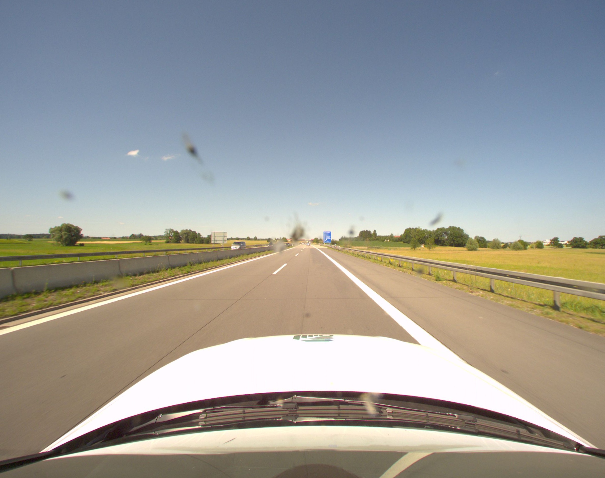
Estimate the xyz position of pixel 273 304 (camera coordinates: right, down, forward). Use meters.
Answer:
(-0.70, 1.60, 6.10)

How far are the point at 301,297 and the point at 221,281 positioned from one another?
4.70 metres

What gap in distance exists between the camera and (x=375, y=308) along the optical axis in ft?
19.3

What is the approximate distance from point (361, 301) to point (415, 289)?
2.55m

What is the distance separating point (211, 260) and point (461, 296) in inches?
663

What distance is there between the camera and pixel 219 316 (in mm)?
5230

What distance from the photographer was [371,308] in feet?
19.2

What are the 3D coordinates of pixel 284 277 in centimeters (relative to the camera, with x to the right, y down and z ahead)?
(-78, 170, 1099)

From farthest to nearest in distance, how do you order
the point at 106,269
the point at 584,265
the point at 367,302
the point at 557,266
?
the point at 584,265 > the point at 557,266 > the point at 106,269 > the point at 367,302

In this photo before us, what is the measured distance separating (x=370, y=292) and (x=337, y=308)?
7.39ft

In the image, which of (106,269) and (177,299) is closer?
(177,299)

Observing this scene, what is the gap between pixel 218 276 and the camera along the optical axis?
38.1ft

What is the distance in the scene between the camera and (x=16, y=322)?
5.32 m

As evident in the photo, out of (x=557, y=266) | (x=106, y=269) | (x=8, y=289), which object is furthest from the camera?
(x=557, y=266)

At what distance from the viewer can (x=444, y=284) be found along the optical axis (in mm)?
8609

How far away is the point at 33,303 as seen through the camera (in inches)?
252

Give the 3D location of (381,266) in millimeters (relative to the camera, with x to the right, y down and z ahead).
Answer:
(4867, 1691, 14964)

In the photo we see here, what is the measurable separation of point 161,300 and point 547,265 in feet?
215

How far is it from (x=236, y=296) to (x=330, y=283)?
354cm

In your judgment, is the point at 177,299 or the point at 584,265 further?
the point at 584,265

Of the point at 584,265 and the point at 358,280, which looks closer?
the point at 358,280

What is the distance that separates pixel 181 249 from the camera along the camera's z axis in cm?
3722

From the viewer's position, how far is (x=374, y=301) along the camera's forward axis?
6.34 metres
